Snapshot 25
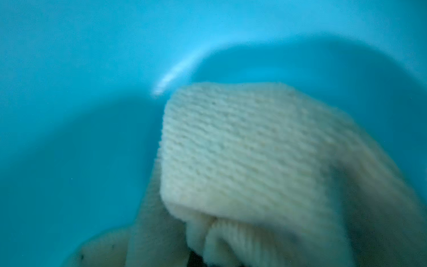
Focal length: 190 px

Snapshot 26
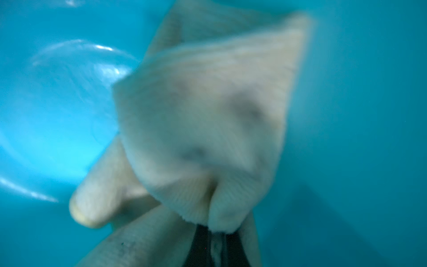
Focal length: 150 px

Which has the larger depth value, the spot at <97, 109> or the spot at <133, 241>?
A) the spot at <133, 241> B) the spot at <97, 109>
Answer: B
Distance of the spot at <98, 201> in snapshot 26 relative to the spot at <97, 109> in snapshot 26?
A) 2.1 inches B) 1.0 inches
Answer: A
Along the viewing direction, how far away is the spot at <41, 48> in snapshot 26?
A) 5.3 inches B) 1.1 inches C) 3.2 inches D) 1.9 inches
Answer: C
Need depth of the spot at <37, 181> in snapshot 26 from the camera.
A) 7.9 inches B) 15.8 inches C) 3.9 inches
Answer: C
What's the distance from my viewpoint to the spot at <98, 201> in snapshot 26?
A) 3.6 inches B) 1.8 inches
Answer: A
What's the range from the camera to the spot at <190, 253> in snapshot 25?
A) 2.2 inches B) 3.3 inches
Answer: B
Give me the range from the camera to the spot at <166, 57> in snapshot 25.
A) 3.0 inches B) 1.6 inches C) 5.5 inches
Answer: A
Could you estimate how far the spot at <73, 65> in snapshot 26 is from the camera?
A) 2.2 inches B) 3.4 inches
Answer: B
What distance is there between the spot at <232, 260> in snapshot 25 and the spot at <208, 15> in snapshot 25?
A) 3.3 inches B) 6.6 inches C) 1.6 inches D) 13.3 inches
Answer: A
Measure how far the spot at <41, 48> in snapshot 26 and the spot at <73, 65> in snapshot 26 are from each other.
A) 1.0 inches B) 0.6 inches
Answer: B
